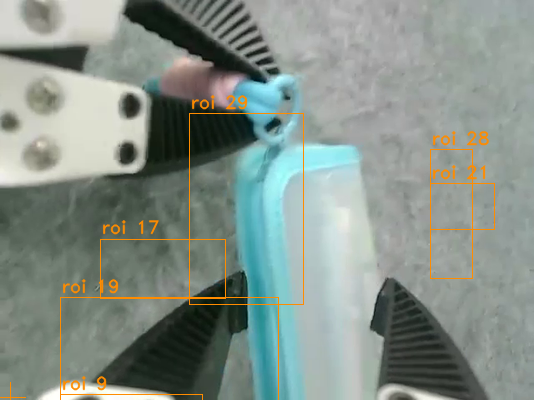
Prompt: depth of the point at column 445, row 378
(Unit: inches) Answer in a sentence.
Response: The depth of the point at column 445, row 378 is 3.1 inches.

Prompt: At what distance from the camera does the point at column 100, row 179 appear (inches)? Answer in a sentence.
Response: The point at column 100, row 179 lies at roughly 7.7 inches from the camera.

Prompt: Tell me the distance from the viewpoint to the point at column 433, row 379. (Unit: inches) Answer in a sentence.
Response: The estimated depth of the point at column 433, row 379 from the camera is 3.0 inches.

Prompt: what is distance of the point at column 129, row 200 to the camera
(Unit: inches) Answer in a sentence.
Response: The range from the camera to the point at column 129, row 200 is 8.0 inches.

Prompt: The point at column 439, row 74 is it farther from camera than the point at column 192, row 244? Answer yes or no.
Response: yes

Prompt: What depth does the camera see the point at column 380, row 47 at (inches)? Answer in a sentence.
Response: The estimated depth of the point at column 380, row 47 from the camera is 10.5 inches.

